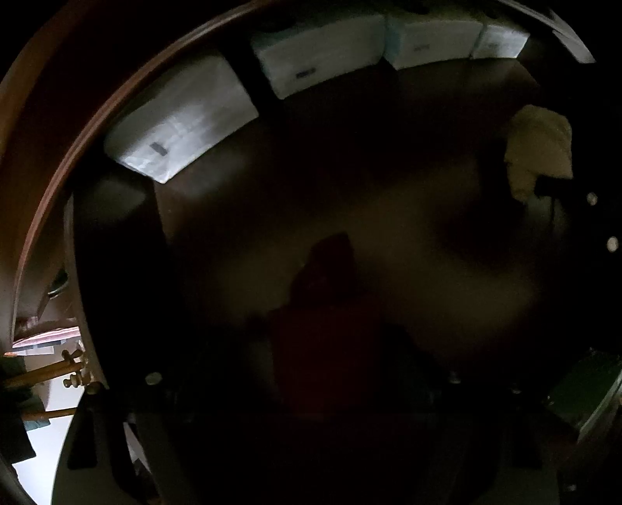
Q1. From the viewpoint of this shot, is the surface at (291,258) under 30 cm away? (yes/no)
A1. yes

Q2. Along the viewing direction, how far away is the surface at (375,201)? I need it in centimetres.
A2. around 12.2 cm

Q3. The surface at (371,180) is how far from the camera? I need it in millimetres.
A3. around 123 mm

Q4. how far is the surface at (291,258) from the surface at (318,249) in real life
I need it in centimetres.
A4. around 1.6 cm

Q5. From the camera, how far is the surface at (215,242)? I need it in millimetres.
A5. around 137 mm

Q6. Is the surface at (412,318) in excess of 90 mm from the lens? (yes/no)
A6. yes

